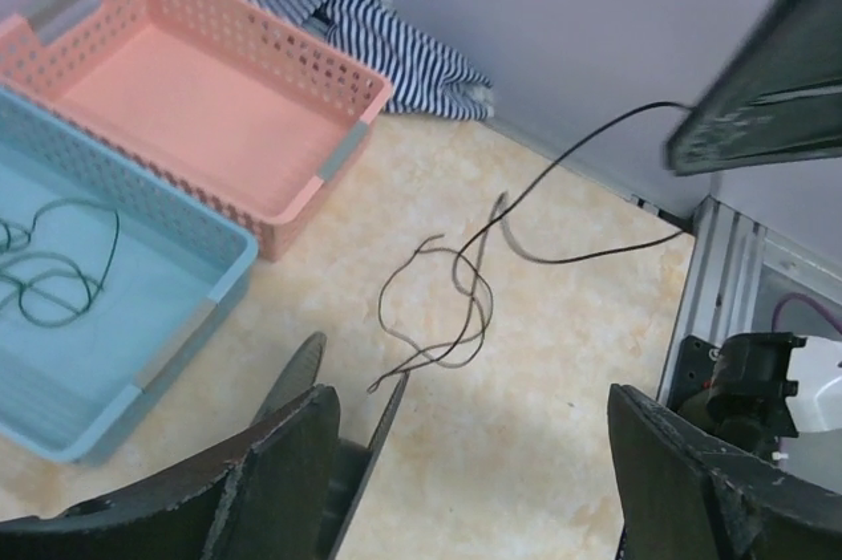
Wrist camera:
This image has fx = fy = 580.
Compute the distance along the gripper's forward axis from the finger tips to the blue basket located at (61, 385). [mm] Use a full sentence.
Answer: The remaining forward travel before the fingers are even with the blue basket is 168 millimeters.
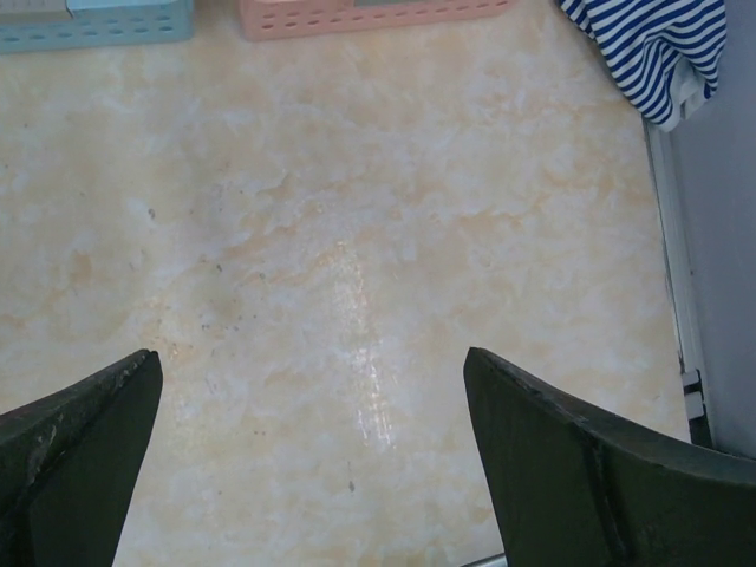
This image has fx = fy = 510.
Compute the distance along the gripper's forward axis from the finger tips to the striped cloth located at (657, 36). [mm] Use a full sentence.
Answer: The remaining forward travel before the fingers are even with the striped cloth is 295 millimeters.
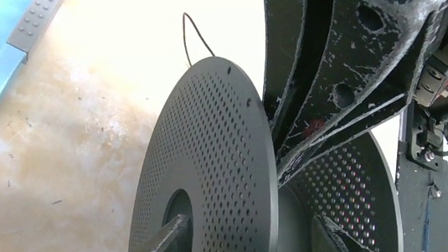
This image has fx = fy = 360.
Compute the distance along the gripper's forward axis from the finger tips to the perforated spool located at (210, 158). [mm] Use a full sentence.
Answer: The remaining forward travel before the fingers are even with the perforated spool located at (210, 158) is 34 millimeters.
